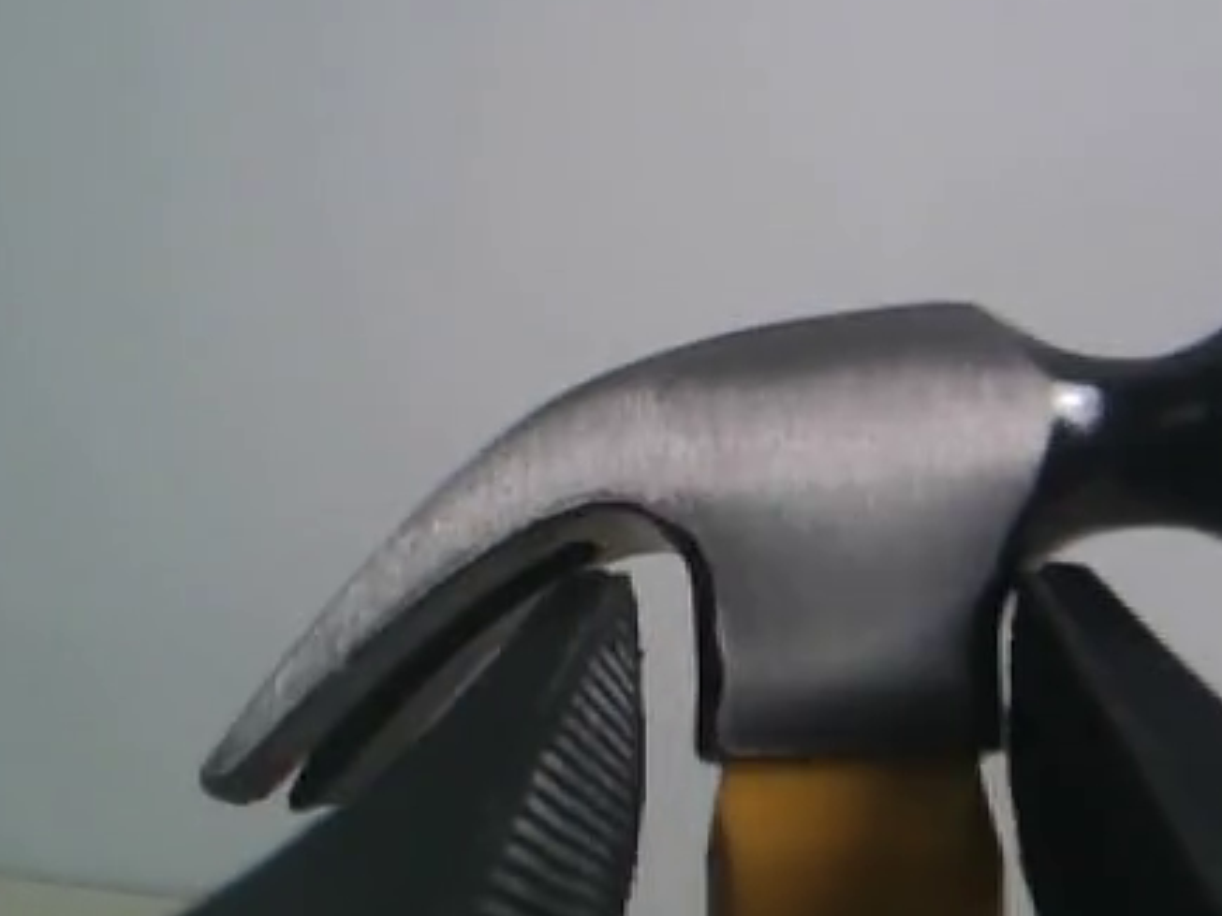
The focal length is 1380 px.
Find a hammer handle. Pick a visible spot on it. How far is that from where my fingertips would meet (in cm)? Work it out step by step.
Where the fingertips would meet: pixel (828, 667), depth ~ 12.0 cm
Hammer handle: pixel (855, 872), depth ~ 10.9 cm
Ahead = object depth - fingertip depth = 10.9 - 12.0 = -1.1 cm
Right of the fingertips ~ 0.2 cm
Down from the fingertips ~ 1.3 cm
Straight-line distance = sqrt(ahead**2 + right**2 + down**2) = sqrt((-1.1)**2 + 0.2**2 + 1.3**2) = 1.7 cm
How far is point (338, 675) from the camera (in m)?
0.12
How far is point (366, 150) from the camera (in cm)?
54.6
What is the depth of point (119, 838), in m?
0.63
